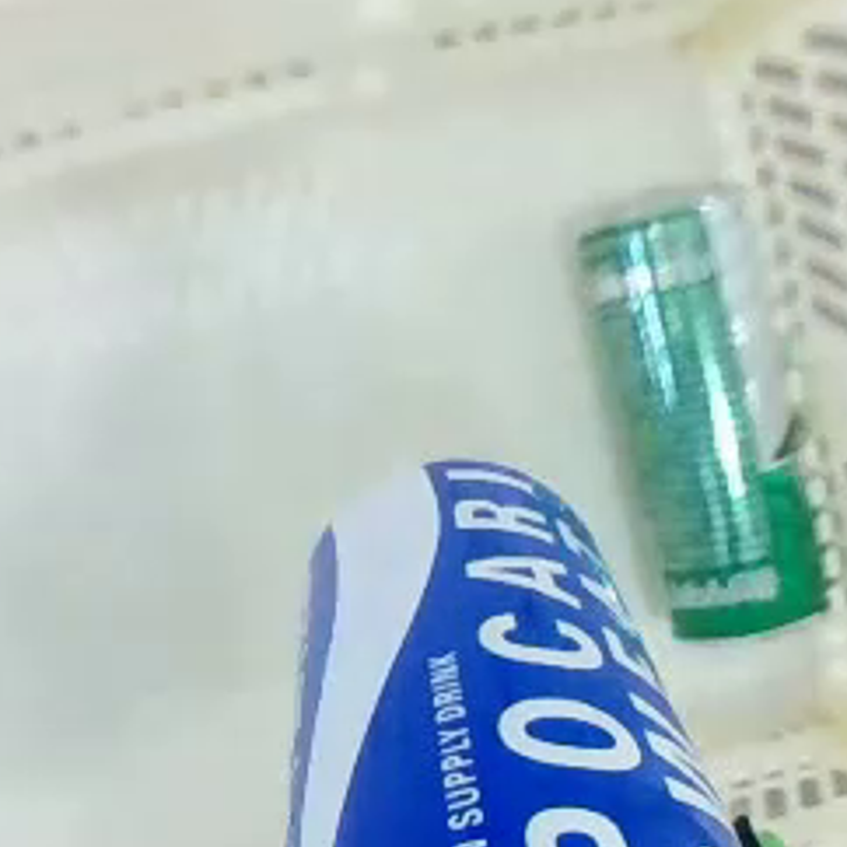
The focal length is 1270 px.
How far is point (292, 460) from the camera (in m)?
0.393
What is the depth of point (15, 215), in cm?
36.9
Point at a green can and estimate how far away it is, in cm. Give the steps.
Position in the image: (694, 369)
Edges: (647, 201), (762, 627)
Size in pixels = √((762 - 647)² + (627 - 201)²) = 441 px
Real size ≈ 12.9 cm
Depth = focal length · real size / size in pixels = 1270 · 12.9 / 441 = 37.1 cm
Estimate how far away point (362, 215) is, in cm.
38.2
